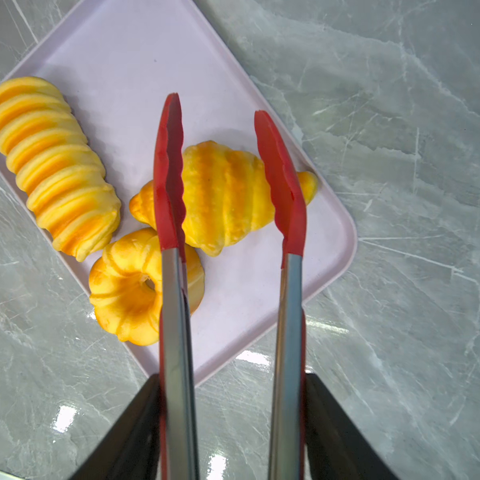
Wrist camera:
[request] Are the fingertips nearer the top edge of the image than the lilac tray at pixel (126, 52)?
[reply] no
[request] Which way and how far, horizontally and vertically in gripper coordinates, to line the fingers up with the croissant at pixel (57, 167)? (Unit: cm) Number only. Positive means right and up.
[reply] (-14.0, 3.8)
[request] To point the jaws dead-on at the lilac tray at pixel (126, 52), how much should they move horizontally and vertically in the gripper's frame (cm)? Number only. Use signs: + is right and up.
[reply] (-9.8, 11.6)
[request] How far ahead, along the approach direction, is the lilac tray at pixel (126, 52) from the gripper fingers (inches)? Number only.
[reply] 8.6
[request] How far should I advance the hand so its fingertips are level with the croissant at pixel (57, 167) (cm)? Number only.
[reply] 14.6
